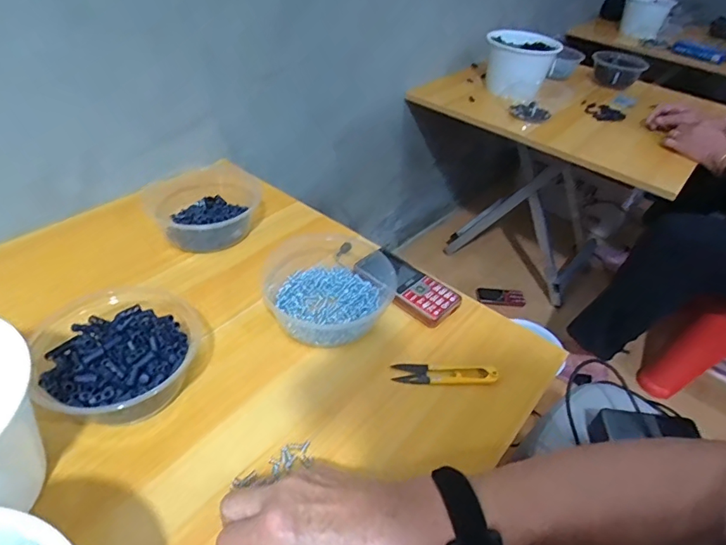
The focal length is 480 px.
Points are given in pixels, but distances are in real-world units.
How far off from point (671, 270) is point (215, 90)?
0.857m

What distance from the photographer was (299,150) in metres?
0.956

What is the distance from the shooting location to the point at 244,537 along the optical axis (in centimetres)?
28.5

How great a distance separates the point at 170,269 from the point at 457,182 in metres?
1.500

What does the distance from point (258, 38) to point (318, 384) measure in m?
0.599

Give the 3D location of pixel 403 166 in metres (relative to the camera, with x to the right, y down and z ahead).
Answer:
(0.106, -0.276, 1.240)

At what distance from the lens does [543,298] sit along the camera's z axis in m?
1.390

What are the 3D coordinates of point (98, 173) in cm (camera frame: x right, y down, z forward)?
(-36.8, -13.8, 66.3)

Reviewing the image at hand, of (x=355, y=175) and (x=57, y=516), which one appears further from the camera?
(x=355, y=175)

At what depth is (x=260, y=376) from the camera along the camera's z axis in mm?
474

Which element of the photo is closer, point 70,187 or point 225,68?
point 70,187

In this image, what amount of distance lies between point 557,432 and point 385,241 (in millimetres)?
849

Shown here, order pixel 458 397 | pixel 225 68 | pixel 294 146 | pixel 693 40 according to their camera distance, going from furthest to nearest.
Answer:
1. pixel 693 40
2. pixel 294 146
3. pixel 225 68
4. pixel 458 397

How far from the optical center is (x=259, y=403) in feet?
1.473

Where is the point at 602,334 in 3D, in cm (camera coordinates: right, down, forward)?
(52.5, 13.5, 104.1)

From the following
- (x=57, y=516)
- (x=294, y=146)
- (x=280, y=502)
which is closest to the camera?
(x=280, y=502)

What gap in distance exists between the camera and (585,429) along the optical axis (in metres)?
0.684

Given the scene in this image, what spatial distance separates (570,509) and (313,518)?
15.6cm

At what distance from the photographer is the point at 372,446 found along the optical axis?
0.423 m

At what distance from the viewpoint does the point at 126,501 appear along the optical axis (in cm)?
36.9

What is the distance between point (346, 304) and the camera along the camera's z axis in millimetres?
538

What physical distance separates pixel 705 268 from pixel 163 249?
0.899 metres

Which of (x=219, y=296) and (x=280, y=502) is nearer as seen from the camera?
(x=280, y=502)
